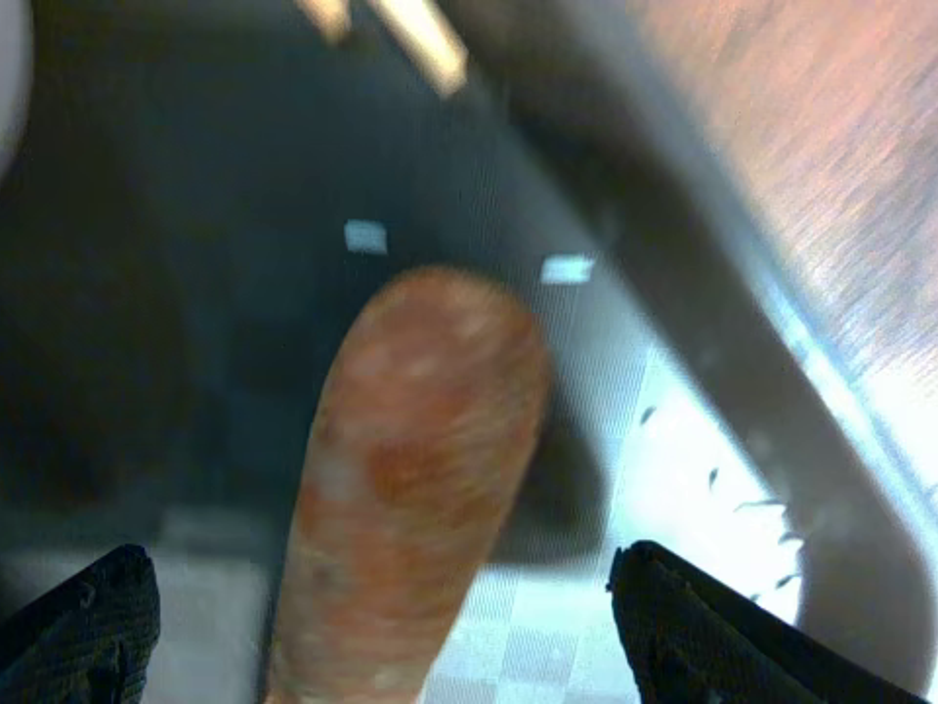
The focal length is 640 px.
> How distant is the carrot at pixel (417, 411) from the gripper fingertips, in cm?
3 cm
